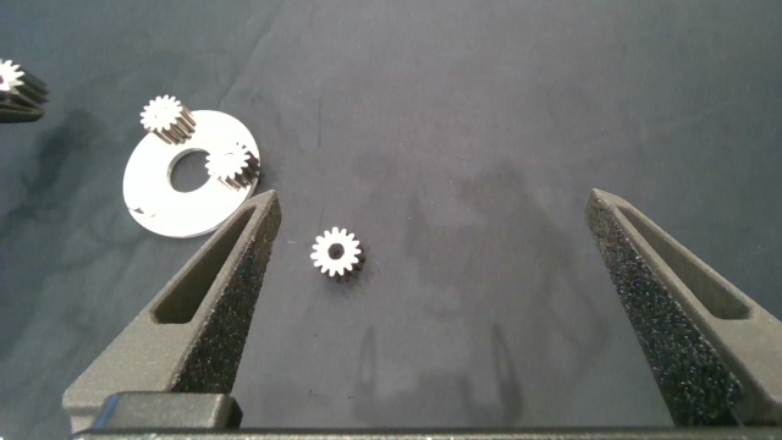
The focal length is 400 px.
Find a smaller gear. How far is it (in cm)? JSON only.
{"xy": [337, 256], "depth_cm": 35.1}
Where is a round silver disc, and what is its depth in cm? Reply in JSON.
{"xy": [177, 214], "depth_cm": 38.1}
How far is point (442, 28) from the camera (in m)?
0.437
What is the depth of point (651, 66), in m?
0.401
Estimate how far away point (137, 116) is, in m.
0.433
